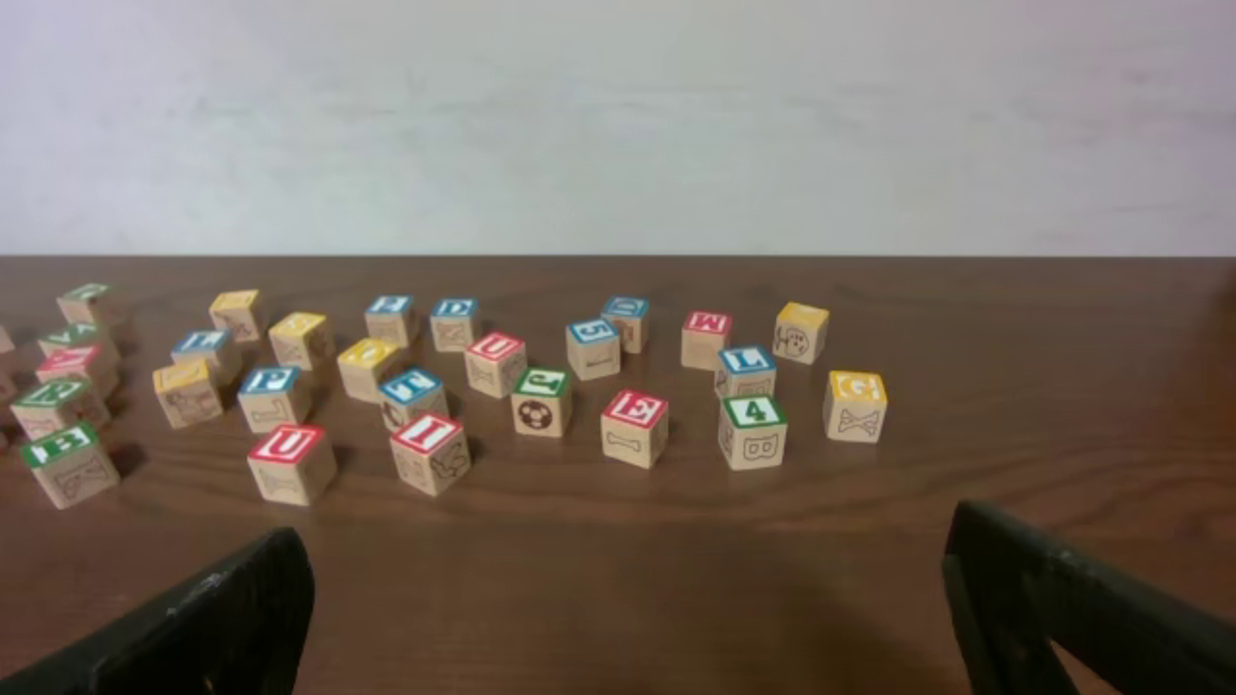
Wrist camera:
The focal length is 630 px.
If the yellow-faced cube seen at 800,331 stays put and the light-wood cube seen at 294,466 is nudged sideways toward it, is the light-wood cube seen at 294,466 nudged left or right?
=> right
Which side of the yellow-faced cube seen at 800,331, left or right in the camera view, faces away from the light-wood cube seen at 294,466?
=> right
